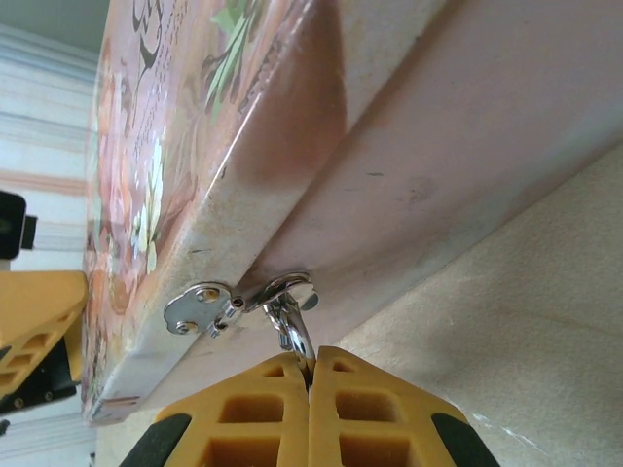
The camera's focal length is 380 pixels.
Input: Let me know the depth of the point at x=80, y=307.
Output: 176 millimetres
Input: distance the padlock @ x=293, y=332 and the hasp @ x=200, y=299
Output: 23 millimetres
Input: Of the hasp @ x=200, y=299 and the point at x=430, y=312, is the latter farther from the camera?
Output: yes
Input: what's the real distance the point at x=430, y=312 to the point at x=535, y=346
Output: 32 millimetres
Input: How far away from the viewer does the padlock @ x=293, y=332 sit?
Output: 87 millimetres
